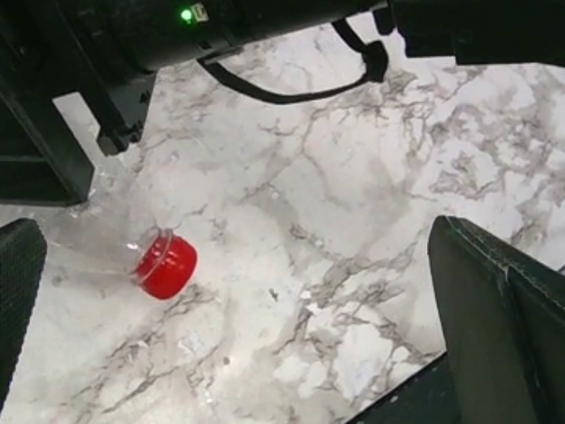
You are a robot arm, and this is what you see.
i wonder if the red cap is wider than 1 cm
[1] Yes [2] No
[1]
